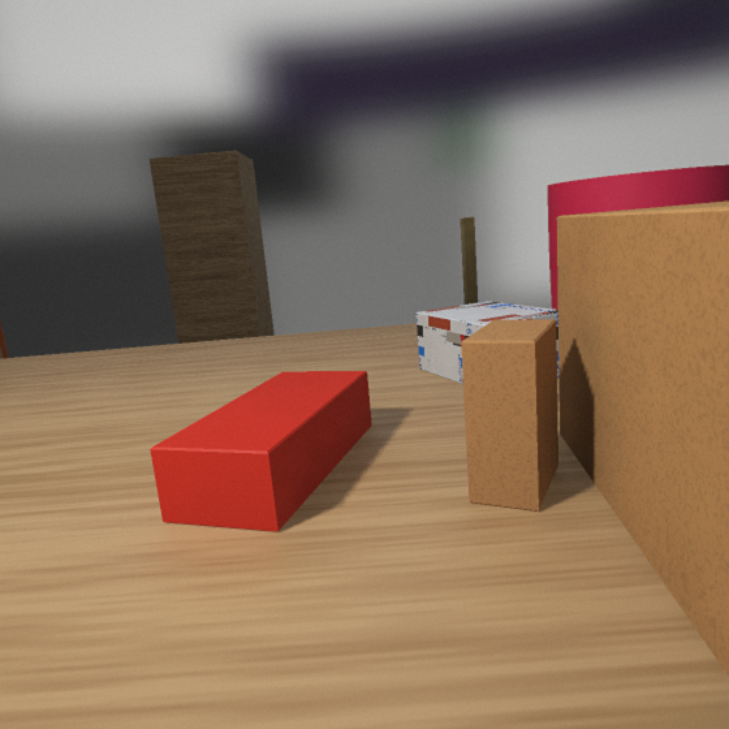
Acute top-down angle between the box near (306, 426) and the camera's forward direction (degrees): 19 deg
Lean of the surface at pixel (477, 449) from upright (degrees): 0 deg
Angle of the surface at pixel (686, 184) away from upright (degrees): 0 deg
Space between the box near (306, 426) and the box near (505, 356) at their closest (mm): 69 mm
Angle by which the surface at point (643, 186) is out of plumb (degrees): 0 deg
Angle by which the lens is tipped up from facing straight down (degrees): 77 deg
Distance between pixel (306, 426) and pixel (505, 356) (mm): 91 mm
